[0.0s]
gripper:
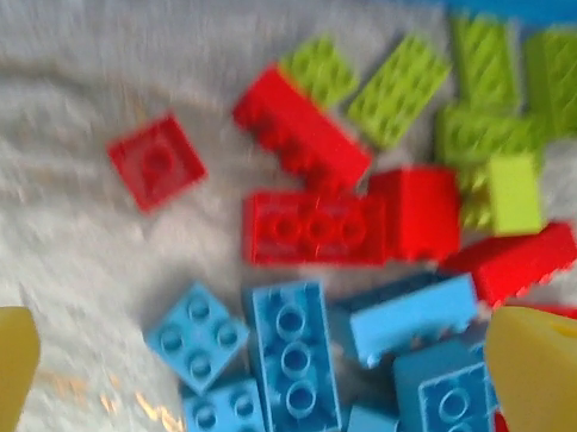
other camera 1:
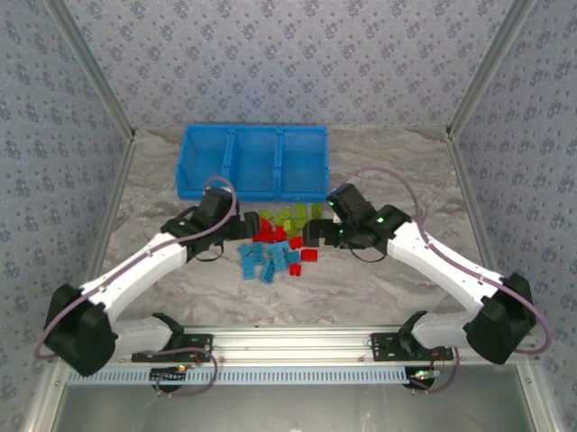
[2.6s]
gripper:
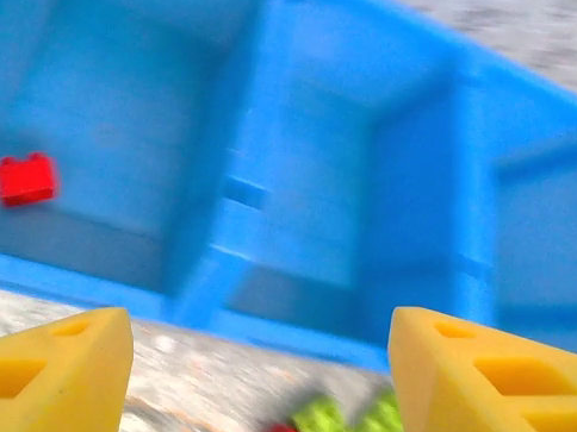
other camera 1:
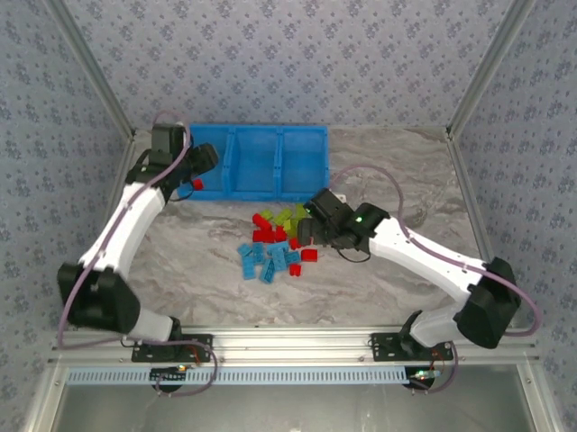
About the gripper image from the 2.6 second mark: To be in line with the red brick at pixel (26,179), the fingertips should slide fourteen centimetres left.
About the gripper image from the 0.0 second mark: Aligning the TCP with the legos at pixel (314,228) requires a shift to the right.
